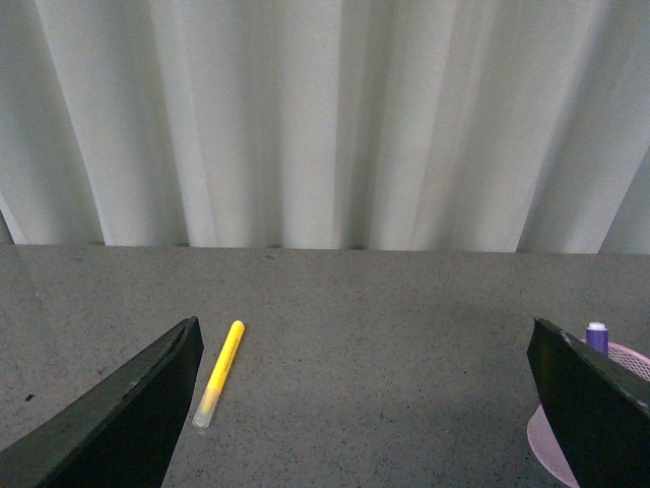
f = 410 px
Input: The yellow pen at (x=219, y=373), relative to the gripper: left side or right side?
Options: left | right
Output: left
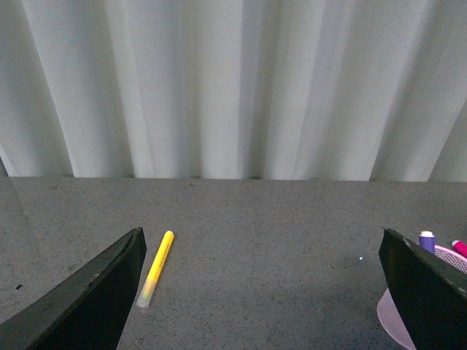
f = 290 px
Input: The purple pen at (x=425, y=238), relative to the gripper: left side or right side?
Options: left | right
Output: right
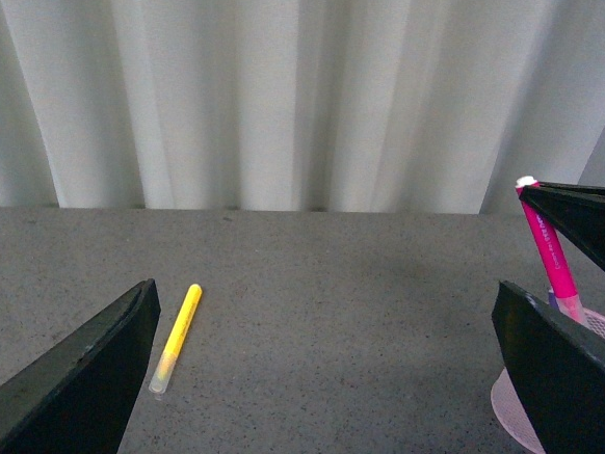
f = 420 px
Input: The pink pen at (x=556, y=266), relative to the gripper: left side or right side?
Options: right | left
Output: right
